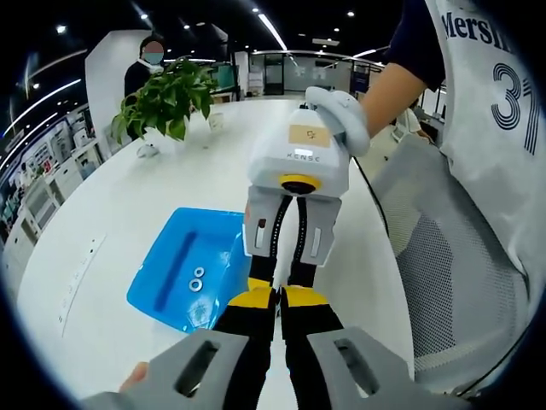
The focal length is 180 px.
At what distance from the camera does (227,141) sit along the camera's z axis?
0.61m

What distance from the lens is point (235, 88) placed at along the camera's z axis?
4.834ft

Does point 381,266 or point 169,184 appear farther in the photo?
point 169,184

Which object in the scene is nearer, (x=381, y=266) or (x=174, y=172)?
(x=381, y=266)

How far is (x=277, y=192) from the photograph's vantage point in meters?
0.16

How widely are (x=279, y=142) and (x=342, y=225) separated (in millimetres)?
235

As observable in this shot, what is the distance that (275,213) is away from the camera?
0.534 feet

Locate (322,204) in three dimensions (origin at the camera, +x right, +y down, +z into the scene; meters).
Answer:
(0.041, -0.001, 0.159)

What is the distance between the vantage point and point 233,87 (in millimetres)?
1457

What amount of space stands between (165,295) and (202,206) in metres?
0.19

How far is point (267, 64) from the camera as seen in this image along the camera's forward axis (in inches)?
198.01

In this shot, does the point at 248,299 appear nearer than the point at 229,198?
Yes

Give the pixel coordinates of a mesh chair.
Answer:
(444, 282)

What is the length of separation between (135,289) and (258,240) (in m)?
0.17

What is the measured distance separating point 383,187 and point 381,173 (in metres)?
0.03

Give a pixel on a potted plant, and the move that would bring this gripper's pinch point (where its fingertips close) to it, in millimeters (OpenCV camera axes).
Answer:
(165,98), offset (-311, -355, 249)

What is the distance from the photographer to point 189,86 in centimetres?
41.9

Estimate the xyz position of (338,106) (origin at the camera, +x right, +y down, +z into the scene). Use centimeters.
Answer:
(4.1, -6.6, 10.2)

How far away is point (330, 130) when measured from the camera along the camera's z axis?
0.353 ft
